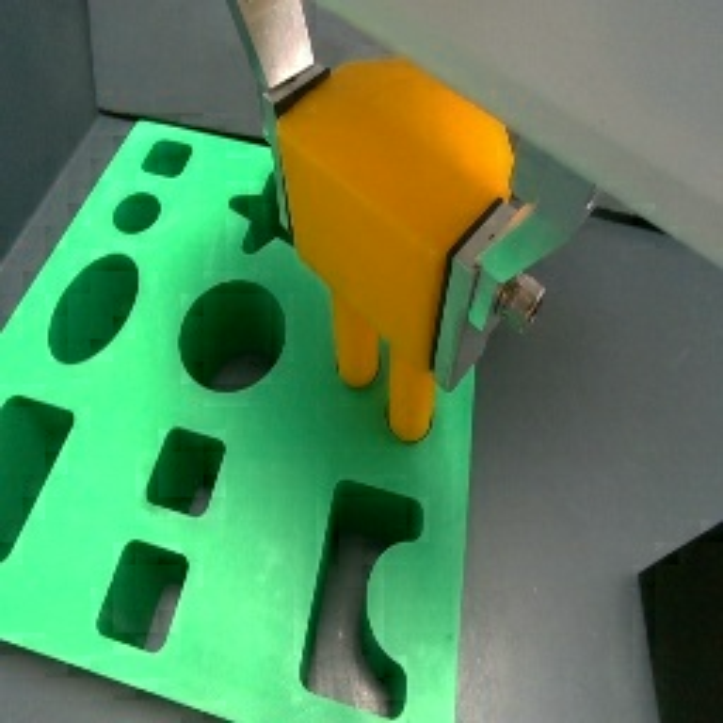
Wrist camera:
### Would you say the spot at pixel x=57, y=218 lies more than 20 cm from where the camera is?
Yes.

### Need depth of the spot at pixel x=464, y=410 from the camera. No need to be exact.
21 cm.

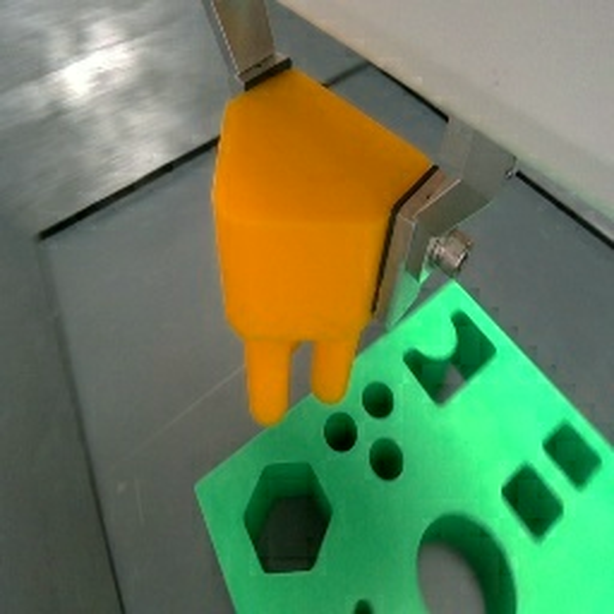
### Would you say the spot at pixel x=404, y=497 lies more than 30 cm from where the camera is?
No.

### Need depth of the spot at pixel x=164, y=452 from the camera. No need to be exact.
30 cm.

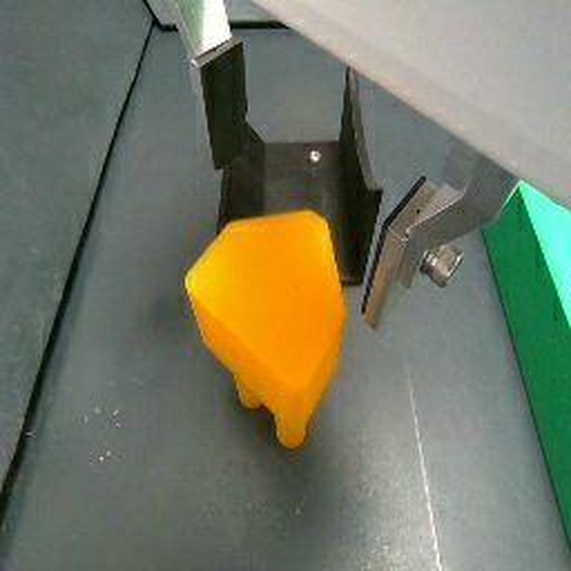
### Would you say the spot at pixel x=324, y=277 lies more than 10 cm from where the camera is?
Yes.

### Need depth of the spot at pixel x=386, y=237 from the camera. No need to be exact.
12 cm.

